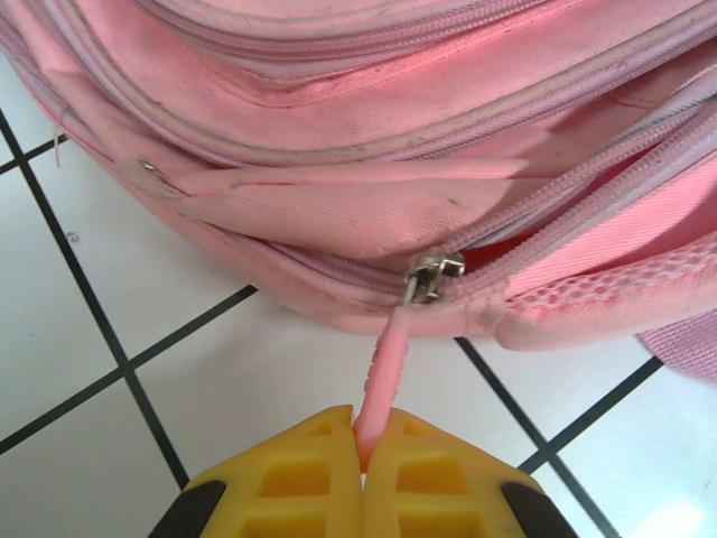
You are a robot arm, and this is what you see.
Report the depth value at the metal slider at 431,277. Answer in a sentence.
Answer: The metal slider at 431,277 sits 107 millimeters from the camera.
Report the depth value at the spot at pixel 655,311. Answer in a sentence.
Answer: The spot at pixel 655,311 sits 109 millimeters from the camera.
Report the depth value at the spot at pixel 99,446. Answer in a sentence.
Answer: The spot at pixel 99,446 sits 142 millimeters from the camera.
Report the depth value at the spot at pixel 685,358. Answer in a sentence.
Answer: The spot at pixel 685,358 sits 146 millimeters from the camera.
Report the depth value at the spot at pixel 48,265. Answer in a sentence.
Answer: The spot at pixel 48,265 sits 162 millimeters from the camera.
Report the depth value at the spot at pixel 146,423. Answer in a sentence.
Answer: The spot at pixel 146,423 sits 144 millimeters from the camera.
